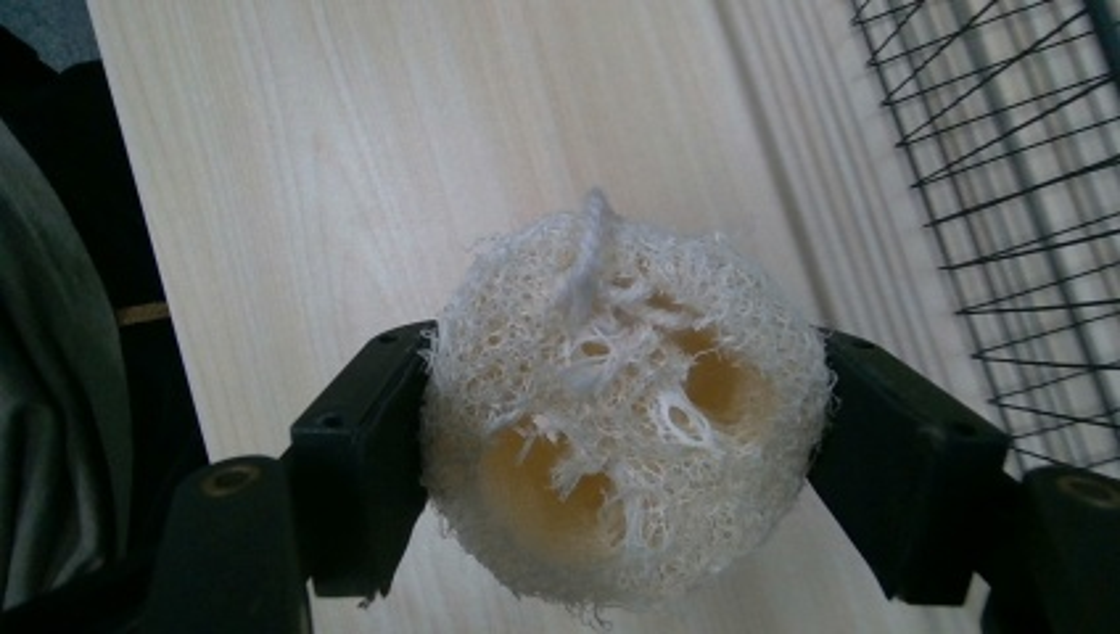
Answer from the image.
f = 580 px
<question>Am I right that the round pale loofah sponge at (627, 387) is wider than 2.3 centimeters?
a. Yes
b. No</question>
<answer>a</answer>
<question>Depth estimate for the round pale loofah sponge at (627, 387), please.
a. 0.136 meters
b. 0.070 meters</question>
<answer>b</answer>
